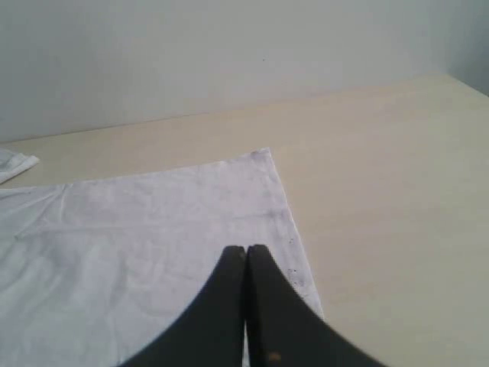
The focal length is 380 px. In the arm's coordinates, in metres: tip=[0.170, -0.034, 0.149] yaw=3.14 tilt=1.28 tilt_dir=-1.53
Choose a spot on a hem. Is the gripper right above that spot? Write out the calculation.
Hem: pixel (280, 191)
Spot straight below the gripper: below the picture
Error right in the picture ≈ 0.023 m
Error up in the picture ≈ 0.265 m
Picture right, in the arm's axes = (cos(yaw), sin(yaw)) = (cos(3.14), sin(3.14)) = (-1.000, 0.002)
Picture up, in the arm's axes = (-sin(yaw), cos(yaw)) = (-0.002, -1.000)
Move = error right × picture right + error up × picture up = 0.023 × (-1.000, 0.002) + 0.265 × (-0.002, -1.000) = (-0.024, -0.265) m
Target = tip + move = (0.170, -0.034) + (-0.024, -0.265) = (0.146, -0.299) m
Length of the move = √((-0.024)² + (-0.265)²) = 0.266 m
Lined up (within 0.02 m)? 0.266 ≥ 0.02, so no
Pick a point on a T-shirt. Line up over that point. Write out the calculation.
T-shirt: pixel (138, 230)
Spot straight below the gripper: below the picture
Error right in the picture ≈ -0.138 m
Error up in the picture ≈ 0.218 m
Picture right, in the arm's axes = (cos(yaw), sin(yaw)) = (cos(3.14), sin(3.14)) = (-1.000, 0.002)
Picture up, in the arm's axes = (-sin(yaw), cos(yaw)) = (-0.002, -1.000)
Move = error right × picture right + error up × picture up = -0.138 × (-1.000, 0.002) + 0.218 × (-0.002, -1.000) = (0.138, -0.218) m
Target = tip + move = (0.170, -0.034) + (0.138, -0.218) = (0.308, -0.252) m
Length of the move = √(0.138² + (-0.218)²) = 0.258 m
Already lined up (within 0.02 m)? 0.258 ≥ 0.02, so no
